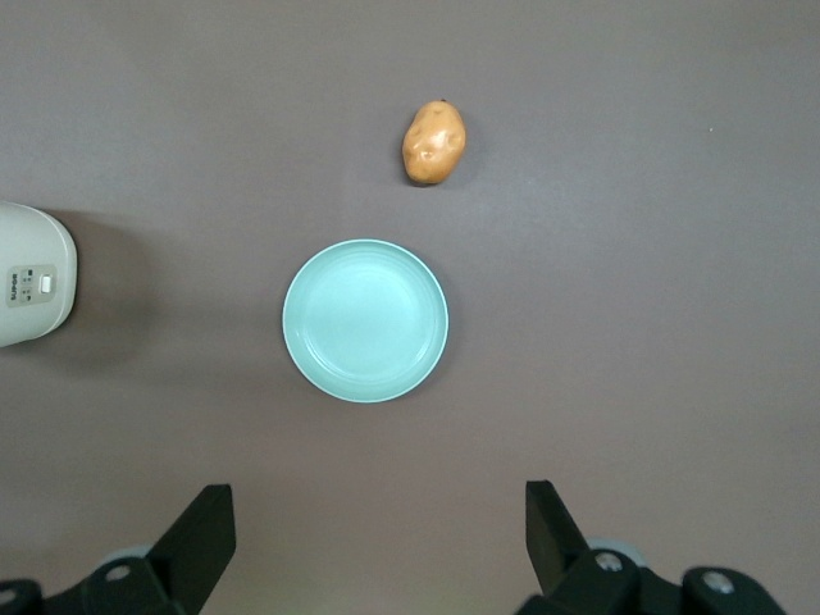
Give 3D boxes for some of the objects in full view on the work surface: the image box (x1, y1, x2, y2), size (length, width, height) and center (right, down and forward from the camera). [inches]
turquoise plate: [283, 240, 448, 402], [7.6, 7.6, 0.8], [-2.1, 0.7, 23.9] in

